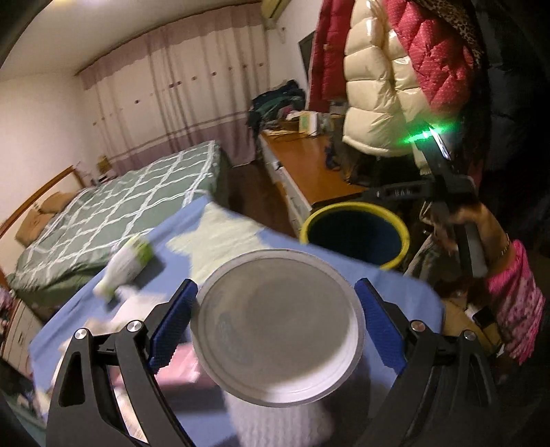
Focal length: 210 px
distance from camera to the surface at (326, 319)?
Approximately 10.2 cm.
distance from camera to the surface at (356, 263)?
Approximately 29.8 cm.
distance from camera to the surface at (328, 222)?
Approximately 51.8 cm.
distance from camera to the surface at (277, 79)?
Approximately 247.5 cm.
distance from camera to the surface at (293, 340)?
Approximately 10.5 cm.
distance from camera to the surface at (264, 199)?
Approximately 217.8 cm.
